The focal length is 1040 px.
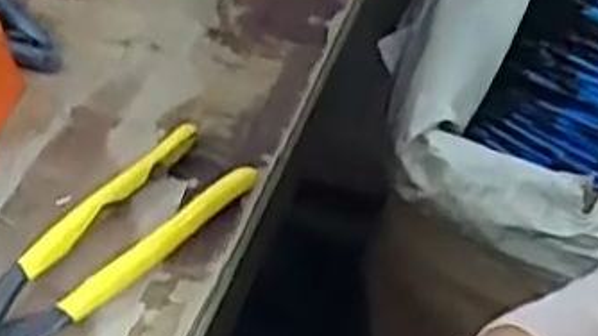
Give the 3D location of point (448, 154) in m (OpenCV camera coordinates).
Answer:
(0.078, -0.007, 0.550)

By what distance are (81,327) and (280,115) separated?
14.7cm

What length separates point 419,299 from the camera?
0.668 metres

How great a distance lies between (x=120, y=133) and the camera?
1.676ft

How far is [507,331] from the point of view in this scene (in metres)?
0.368

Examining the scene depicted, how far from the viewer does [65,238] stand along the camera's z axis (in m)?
0.458

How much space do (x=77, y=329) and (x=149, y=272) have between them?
40mm

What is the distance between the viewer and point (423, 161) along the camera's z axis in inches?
21.95

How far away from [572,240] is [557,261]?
0.058 feet

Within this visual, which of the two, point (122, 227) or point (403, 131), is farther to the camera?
point (403, 131)

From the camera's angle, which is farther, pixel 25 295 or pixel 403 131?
pixel 403 131

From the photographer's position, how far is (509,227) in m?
0.549

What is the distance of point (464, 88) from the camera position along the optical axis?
0.579 m

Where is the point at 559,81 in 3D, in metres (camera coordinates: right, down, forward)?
(0.169, -0.056, 0.691)

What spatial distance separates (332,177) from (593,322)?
2.554 ft

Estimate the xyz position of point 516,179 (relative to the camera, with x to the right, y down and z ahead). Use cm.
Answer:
(11.1, 0.6, 53.9)

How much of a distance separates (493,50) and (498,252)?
11.9 cm

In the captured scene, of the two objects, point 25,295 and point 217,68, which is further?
point 217,68

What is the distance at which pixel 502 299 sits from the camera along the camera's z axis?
60.7 centimetres

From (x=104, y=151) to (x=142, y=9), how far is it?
3.63 inches

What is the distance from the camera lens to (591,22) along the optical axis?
0.695 metres
